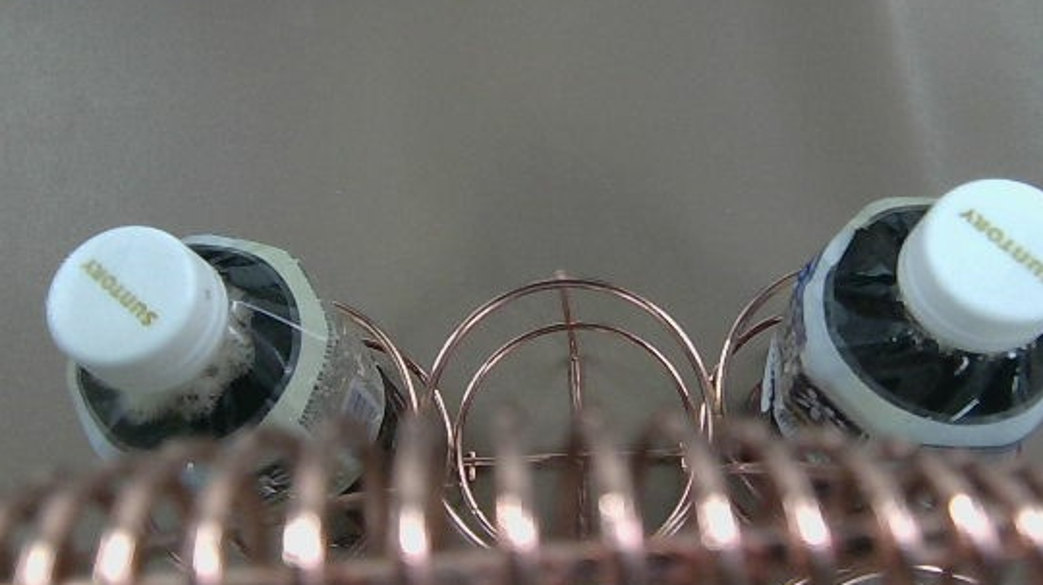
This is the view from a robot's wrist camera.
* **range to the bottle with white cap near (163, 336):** 172 mm
